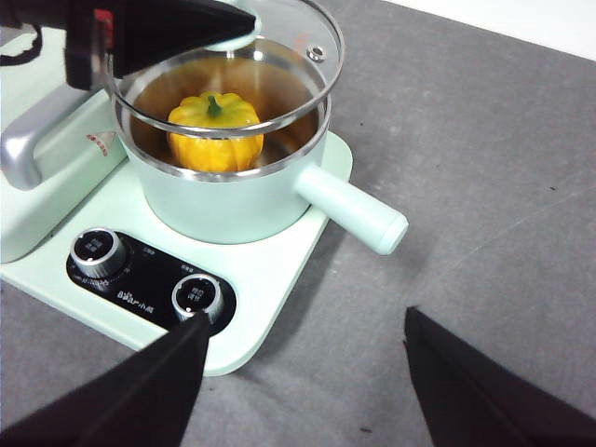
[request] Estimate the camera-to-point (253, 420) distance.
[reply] 31.4 centimetres
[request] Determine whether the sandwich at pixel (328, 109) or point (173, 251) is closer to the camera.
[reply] no sandwich in this image
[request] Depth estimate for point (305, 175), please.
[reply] 30.0 centimetres
